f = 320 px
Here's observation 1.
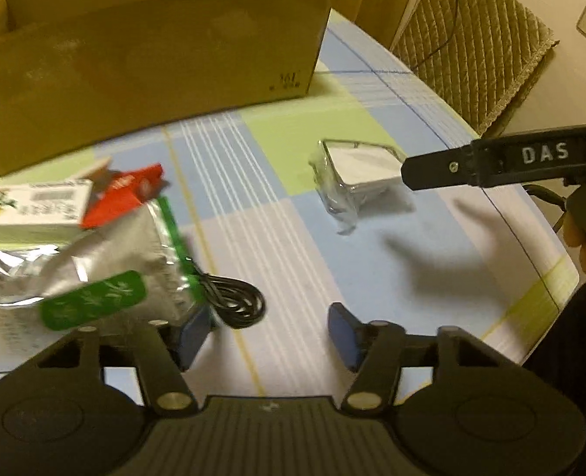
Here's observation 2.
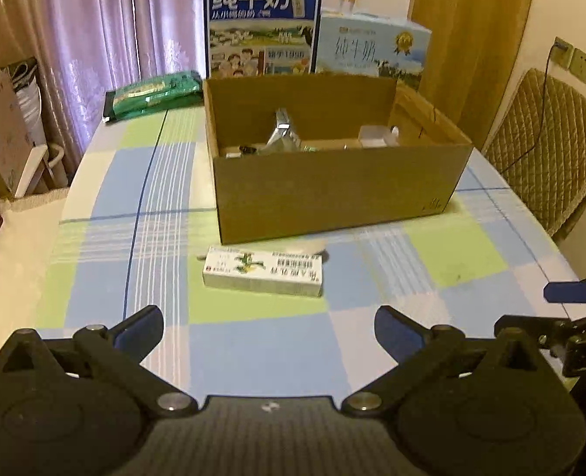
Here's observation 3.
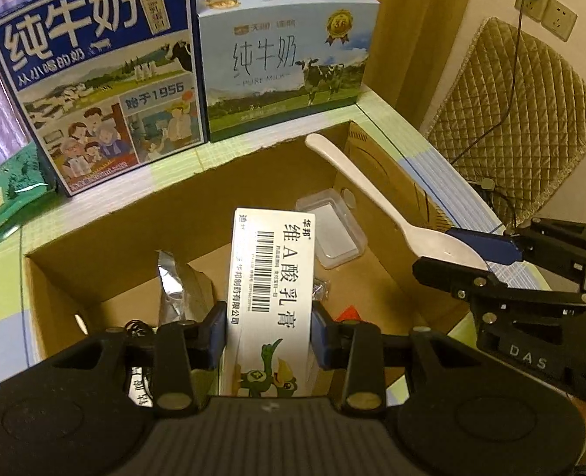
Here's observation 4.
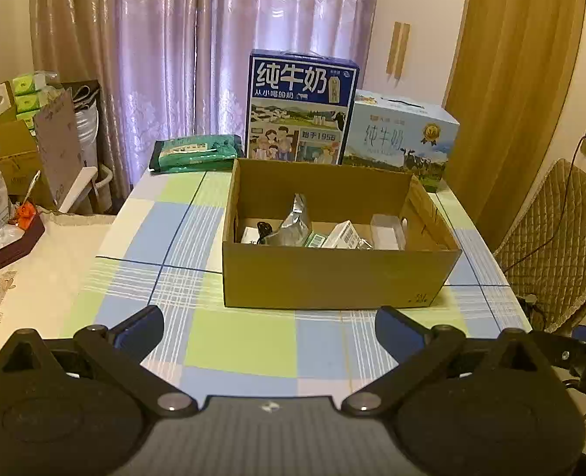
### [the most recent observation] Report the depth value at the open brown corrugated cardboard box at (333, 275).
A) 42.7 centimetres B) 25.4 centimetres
A)

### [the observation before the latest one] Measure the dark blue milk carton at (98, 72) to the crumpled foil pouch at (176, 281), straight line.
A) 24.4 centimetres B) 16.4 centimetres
A)

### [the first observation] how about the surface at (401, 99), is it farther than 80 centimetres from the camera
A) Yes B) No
B)

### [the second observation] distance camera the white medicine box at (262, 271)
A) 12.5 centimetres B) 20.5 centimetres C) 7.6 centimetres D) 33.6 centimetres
D)

